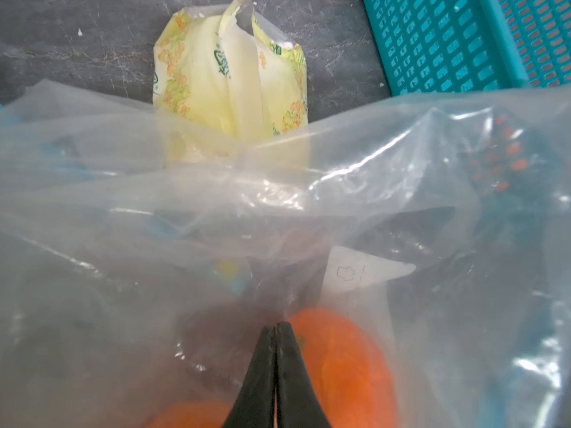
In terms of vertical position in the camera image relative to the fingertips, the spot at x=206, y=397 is further down.
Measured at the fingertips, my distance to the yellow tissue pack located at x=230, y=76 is 0.132 metres.
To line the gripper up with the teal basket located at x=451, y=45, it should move 0.133 metres right and 0.108 metres up.
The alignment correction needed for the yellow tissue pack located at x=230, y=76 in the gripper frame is 0.027 metres left and 0.088 metres up.
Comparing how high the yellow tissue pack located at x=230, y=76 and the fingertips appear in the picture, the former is higher.
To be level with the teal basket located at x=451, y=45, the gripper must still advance 0.150 metres.
